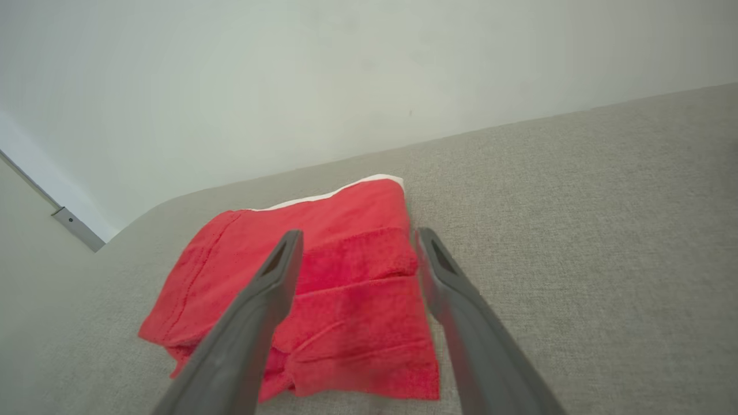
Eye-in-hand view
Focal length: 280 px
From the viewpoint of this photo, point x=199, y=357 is 6.1 centimeters away.
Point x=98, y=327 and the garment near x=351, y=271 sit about 32.8 centimeters from each other.
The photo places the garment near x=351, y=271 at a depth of 16.2 centimeters.
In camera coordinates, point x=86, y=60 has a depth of 60.6 centimeters.
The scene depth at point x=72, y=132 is 76.7 centimeters.
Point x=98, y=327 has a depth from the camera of 29.7 centimeters.
